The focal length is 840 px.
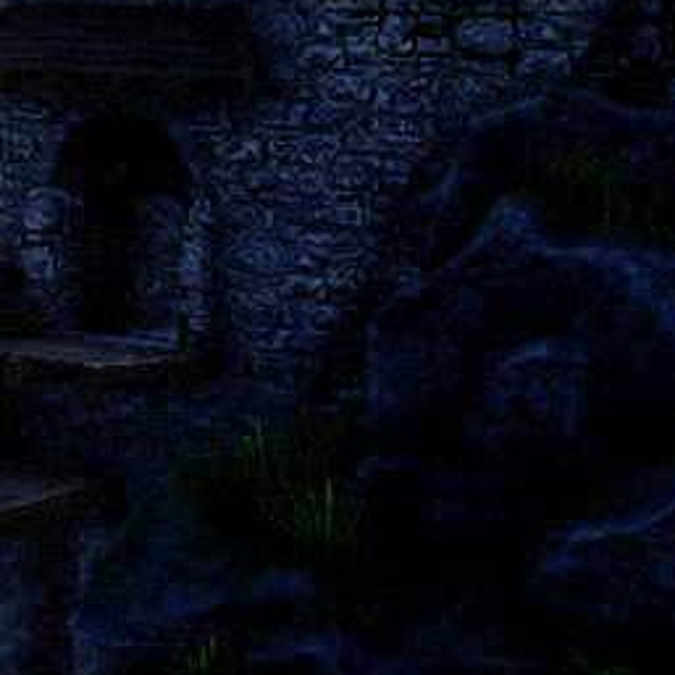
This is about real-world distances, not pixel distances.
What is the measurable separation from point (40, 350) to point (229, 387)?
2.85 m

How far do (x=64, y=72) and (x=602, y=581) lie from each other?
11765mm

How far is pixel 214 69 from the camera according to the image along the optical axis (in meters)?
13.4

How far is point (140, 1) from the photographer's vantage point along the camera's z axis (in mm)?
14816

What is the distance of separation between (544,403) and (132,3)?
34.8ft

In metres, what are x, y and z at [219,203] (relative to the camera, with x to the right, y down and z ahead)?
(-1.79, -2.12, 14.31)

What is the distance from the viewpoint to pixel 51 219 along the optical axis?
51.7 feet

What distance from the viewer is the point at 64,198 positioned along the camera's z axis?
1598 centimetres

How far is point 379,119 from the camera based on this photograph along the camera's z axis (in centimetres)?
1308

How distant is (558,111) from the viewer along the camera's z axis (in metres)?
9.60

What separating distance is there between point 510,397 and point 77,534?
9188 millimetres

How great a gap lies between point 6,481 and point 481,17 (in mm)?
10358

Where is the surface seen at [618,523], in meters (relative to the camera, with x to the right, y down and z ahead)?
(2.43, 1.61, 6.83)

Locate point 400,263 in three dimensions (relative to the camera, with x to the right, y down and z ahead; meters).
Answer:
(1.02, -1.05, 12.55)

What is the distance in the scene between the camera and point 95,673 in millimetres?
15260

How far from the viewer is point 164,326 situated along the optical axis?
63.2ft

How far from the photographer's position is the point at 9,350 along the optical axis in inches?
502

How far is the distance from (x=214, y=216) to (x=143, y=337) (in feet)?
10.3
